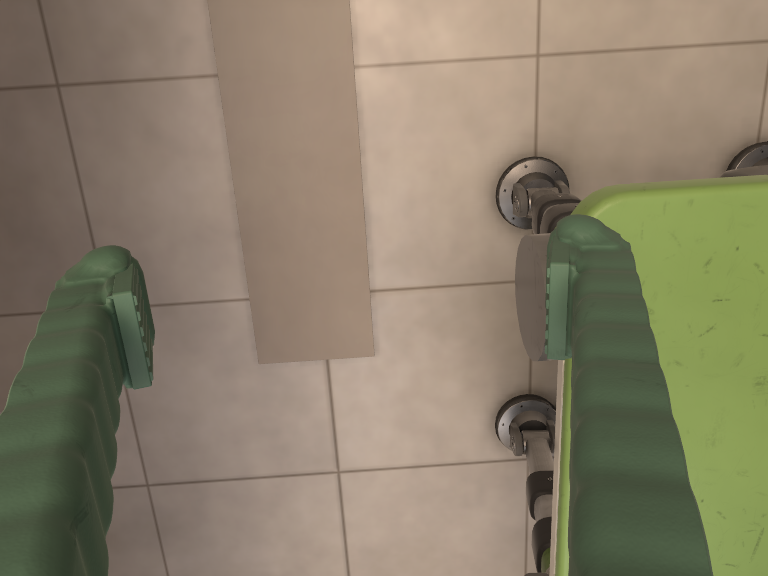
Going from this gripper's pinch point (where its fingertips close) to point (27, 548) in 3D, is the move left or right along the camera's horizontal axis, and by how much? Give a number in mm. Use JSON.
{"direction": "left", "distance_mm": 38}

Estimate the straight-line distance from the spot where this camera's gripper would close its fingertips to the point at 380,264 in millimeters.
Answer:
660

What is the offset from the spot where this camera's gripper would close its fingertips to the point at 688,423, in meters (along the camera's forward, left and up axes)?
(0.159, -0.200, -0.085)

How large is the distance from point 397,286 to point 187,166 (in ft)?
1.066

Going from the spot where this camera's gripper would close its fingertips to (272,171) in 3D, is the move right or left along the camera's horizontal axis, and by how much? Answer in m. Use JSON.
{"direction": "left", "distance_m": 0.133}

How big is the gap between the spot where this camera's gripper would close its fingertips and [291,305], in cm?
68.2

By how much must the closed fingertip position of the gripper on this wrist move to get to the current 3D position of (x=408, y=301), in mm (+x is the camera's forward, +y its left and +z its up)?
(680, -48, -21)

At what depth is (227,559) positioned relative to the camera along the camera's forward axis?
1.062m

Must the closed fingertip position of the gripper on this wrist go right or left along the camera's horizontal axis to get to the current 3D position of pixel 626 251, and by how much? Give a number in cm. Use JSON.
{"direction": "right", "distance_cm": 9.0}

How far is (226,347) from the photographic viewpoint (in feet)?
3.047

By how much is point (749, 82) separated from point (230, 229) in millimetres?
706

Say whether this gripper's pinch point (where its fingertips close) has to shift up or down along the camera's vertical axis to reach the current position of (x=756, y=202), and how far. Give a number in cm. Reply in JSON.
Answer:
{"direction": "up", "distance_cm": 4.4}

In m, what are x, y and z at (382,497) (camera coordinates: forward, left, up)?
(1.029, 0.002, -0.337)

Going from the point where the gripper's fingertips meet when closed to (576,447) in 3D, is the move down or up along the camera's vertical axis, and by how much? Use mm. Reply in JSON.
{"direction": "down", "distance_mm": 30}

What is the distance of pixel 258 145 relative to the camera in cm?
82.6

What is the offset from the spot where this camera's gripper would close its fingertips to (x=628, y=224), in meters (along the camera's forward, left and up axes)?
(0.113, -0.146, 0.033)

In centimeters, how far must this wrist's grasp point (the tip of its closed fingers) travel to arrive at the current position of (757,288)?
25.9

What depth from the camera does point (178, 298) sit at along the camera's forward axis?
2.954ft

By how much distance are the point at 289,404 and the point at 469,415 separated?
0.275 metres

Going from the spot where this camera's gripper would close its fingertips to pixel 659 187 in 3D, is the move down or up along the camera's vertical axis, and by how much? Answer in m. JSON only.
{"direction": "up", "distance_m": 0.053}
